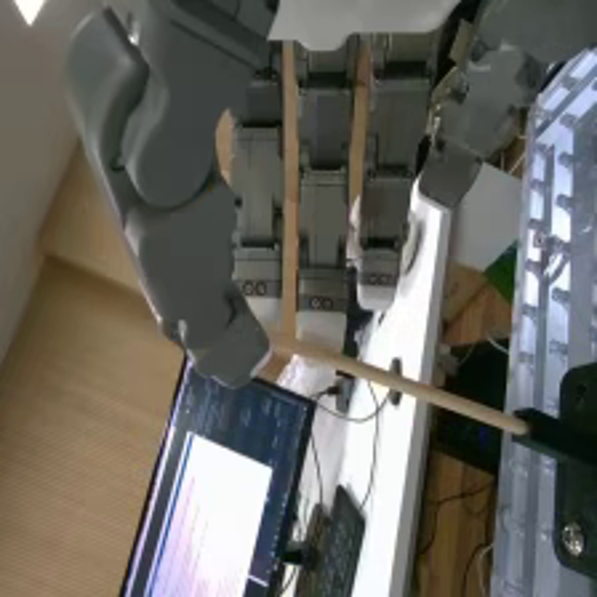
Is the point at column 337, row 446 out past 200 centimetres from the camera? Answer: No
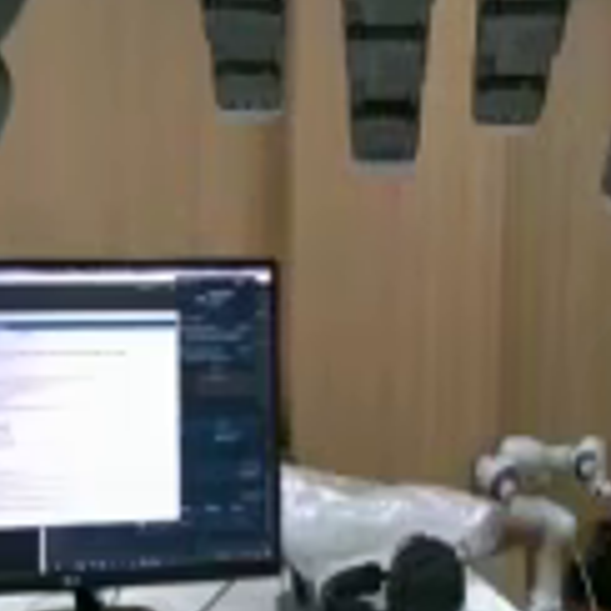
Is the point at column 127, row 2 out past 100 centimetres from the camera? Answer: Yes
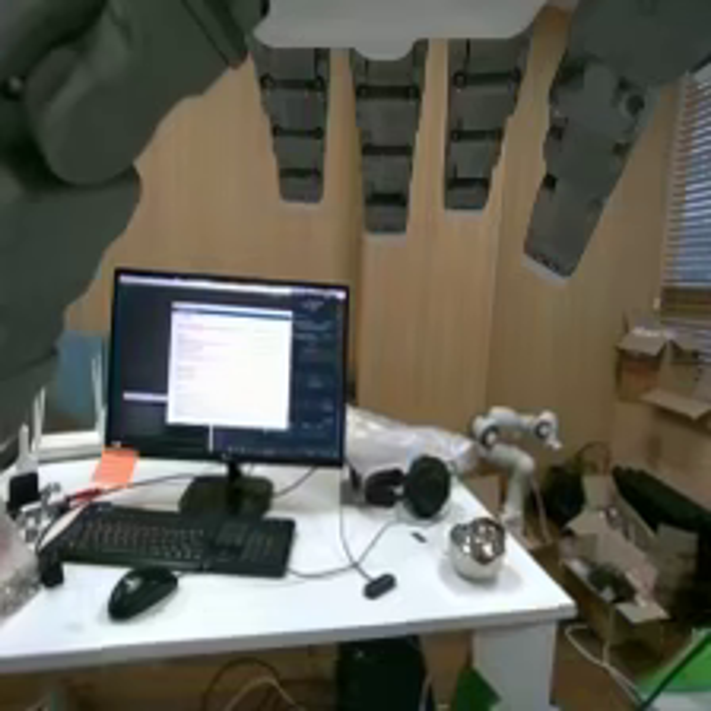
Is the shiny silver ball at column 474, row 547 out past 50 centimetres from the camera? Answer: Yes
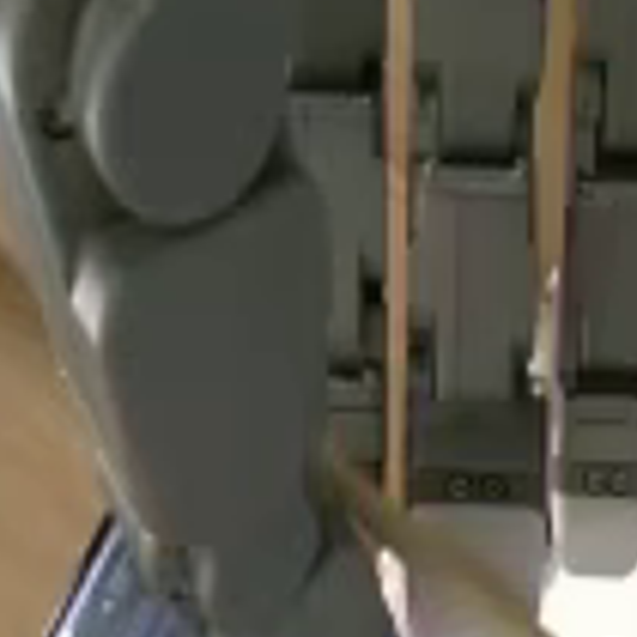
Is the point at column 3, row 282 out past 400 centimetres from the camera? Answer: No
